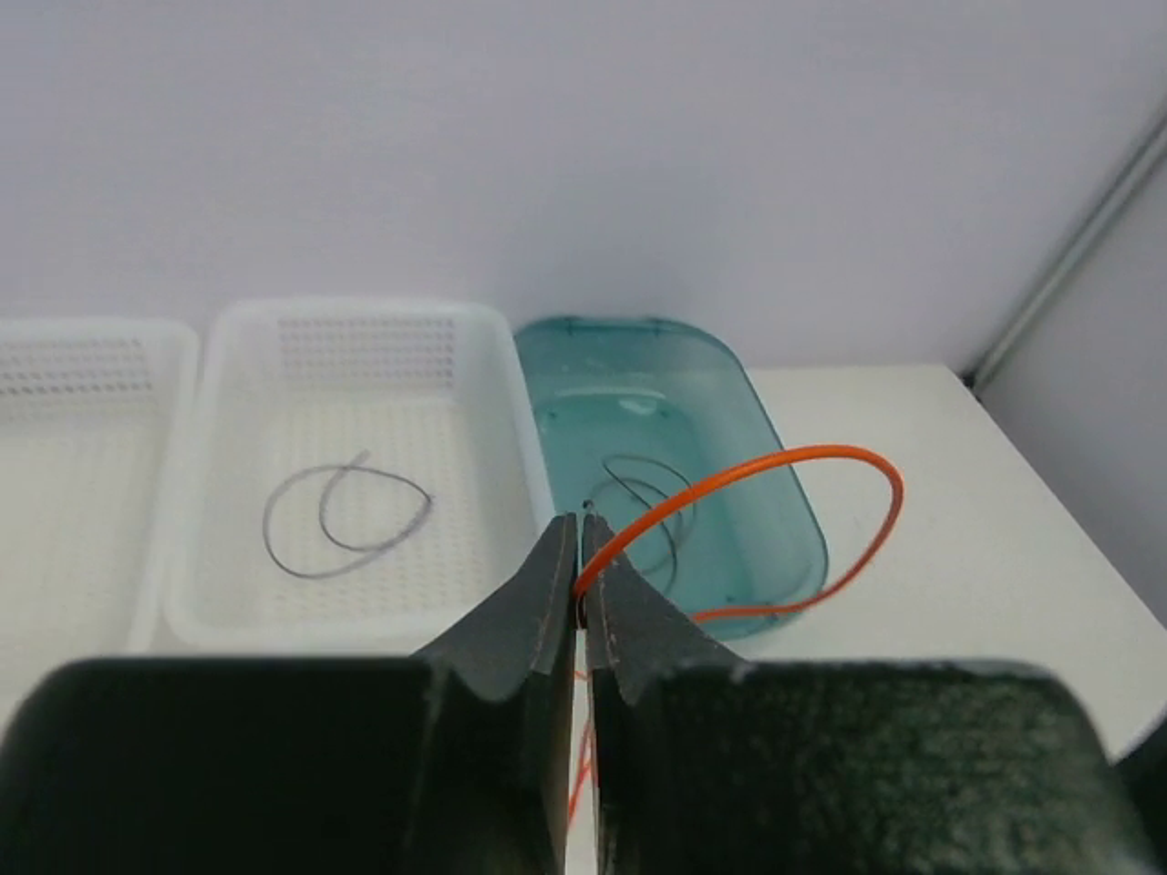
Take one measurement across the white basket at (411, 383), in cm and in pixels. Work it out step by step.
Physical span ≈ 26.3 cm
Edges: (192, 474), (546, 474)
Span in pixels = 546 − 192 = 354 px
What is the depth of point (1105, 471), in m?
0.840
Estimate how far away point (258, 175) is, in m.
0.570
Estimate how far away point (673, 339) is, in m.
0.789
